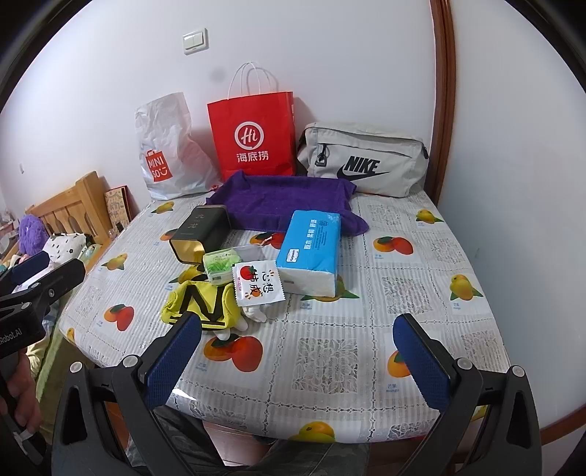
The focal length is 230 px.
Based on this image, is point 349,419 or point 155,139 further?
point 155,139

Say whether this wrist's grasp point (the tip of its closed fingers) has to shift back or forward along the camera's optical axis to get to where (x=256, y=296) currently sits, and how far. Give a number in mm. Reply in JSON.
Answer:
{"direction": "forward", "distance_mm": 152}

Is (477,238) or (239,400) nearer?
(239,400)

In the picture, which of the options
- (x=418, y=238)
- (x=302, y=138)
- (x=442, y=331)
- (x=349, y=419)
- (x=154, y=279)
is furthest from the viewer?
(x=302, y=138)

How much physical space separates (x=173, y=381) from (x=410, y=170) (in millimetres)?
650

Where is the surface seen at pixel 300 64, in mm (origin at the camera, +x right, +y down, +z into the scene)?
(6, -560, 517)

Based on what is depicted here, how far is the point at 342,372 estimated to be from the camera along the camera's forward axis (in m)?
0.243

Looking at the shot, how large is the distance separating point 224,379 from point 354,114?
756mm

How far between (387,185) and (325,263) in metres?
0.373

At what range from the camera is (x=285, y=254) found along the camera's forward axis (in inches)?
13.13

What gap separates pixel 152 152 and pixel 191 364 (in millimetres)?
570

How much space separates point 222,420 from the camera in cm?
20.4

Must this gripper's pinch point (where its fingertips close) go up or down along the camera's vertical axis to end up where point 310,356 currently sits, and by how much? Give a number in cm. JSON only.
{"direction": "down", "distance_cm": 10.1}

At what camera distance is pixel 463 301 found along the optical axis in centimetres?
29.9

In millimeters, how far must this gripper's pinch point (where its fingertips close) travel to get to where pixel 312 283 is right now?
196

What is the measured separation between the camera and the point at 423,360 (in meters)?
0.073

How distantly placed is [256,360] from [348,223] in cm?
30.5

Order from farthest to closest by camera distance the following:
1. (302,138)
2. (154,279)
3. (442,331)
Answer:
1. (302,138)
2. (154,279)
3. (442,331)

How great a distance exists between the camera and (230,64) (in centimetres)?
51.2

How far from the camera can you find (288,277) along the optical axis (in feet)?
1.067

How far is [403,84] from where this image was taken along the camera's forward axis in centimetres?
52.2

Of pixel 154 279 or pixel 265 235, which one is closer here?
pixel 154 279

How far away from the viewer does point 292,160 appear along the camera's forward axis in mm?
632

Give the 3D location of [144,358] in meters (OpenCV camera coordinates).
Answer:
(-0.059, 0.042, 0.063)

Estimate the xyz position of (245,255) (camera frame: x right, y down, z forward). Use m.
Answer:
(-0.098, 0.013, 0.413)

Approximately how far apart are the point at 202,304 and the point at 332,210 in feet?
1.160

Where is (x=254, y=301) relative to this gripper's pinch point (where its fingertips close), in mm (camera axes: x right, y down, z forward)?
(-56, 30, 149)
